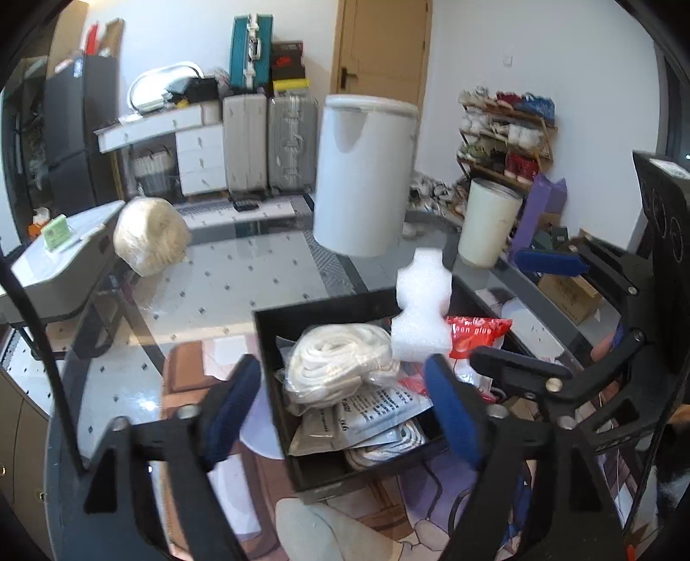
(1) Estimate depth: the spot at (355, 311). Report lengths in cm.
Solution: 20.2 centimetres.
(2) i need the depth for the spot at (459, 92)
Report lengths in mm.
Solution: 1634 millimetres.
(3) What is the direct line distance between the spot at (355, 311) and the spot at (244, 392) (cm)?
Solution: 12.5 centimetres.
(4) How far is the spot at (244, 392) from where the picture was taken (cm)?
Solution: 8.8 centimetres.
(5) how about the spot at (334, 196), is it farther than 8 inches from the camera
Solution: Yes.
